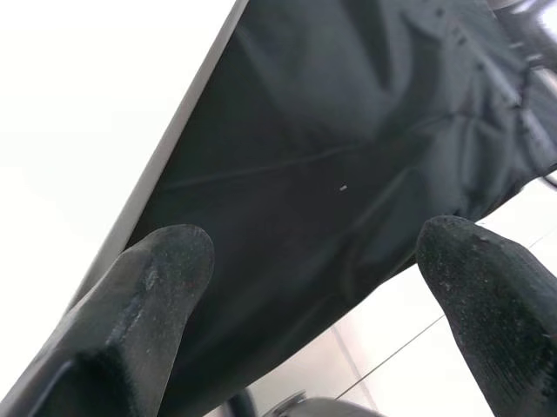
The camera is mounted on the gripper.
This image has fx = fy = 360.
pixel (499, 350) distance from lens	6.7 cm
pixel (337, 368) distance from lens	86.3 cm
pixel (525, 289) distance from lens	6.3 cm
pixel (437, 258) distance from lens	9.0 cm
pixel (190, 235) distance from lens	9.1 cm
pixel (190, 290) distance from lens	8.7 cm
